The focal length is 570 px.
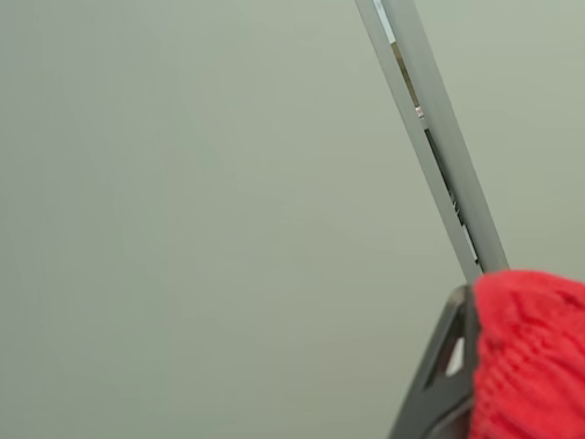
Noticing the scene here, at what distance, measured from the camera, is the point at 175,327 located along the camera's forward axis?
555 mm

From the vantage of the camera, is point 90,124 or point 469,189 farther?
point 469,189

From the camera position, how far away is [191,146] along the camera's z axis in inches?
22.74

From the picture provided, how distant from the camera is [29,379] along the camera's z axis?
1.642 feet

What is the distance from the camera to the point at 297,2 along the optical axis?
25.43 inches

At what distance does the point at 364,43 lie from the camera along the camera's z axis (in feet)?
2.242

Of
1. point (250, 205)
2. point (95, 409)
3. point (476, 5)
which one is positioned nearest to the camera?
point (95, 409)

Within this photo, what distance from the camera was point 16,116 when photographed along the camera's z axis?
0.516 meters

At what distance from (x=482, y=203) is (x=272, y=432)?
15.84 inches

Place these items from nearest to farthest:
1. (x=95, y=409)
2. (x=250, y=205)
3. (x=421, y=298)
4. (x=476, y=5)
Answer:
(x=95, y=409) < (x=250, y=205) < (x=421, y=298) < (x=476, y=5)

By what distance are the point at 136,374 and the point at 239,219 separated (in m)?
0.168

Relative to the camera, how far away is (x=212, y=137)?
0.588m

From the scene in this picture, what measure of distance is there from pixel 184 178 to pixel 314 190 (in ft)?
0.442

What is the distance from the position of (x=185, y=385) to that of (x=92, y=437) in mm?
83

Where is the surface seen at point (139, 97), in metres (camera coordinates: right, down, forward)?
(-0.126, -0.105, 0.561)

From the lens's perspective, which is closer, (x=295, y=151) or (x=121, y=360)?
(x=121, y=360)

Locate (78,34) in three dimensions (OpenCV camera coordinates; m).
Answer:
(-0.167, -0.150, 0.542)

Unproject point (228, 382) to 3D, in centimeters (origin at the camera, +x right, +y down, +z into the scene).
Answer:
(-5.9, 15.7, 57.0)

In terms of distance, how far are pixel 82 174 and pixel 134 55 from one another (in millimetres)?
115

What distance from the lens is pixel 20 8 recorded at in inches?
20.68

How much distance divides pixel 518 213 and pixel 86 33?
1.803 feet

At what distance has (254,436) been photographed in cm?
57.4

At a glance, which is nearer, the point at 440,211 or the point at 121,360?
the point at 121,360
